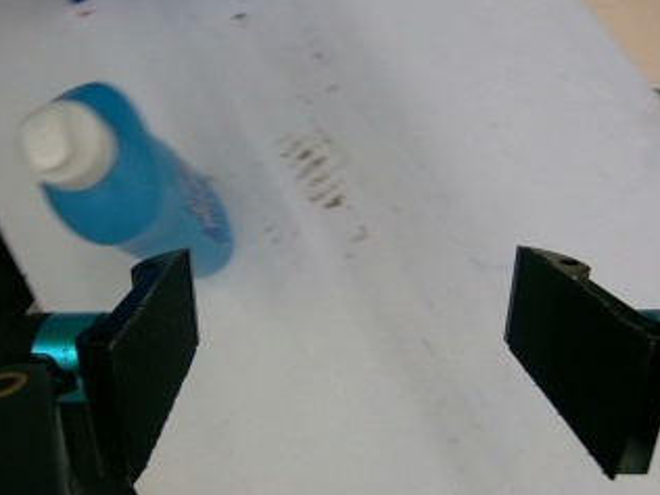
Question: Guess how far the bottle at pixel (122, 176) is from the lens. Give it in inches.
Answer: About 7.1 inches from the camera.

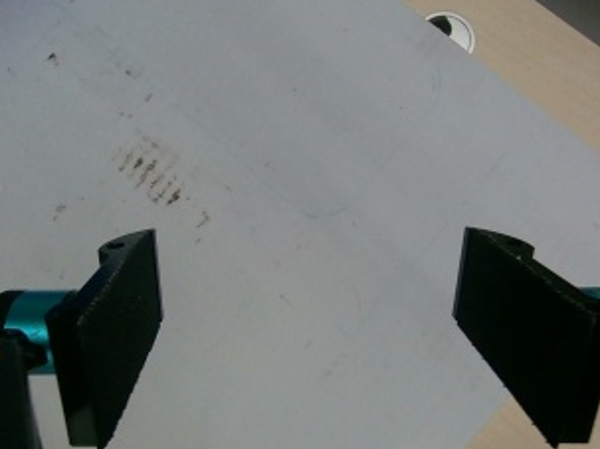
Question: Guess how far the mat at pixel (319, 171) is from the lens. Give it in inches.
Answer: About 14.7 inches from the camera.

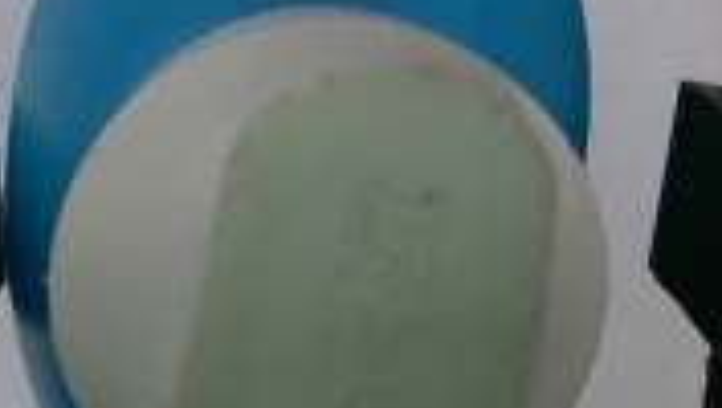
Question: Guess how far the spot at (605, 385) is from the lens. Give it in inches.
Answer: About 10.9 inches from the camera.

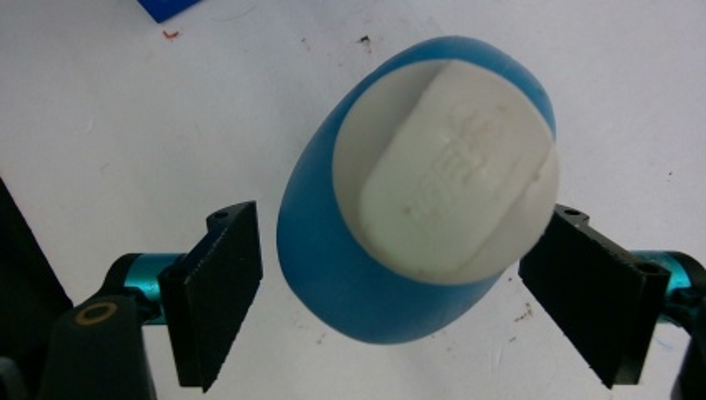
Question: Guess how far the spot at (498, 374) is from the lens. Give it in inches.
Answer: About 9.0 inches from the camera.

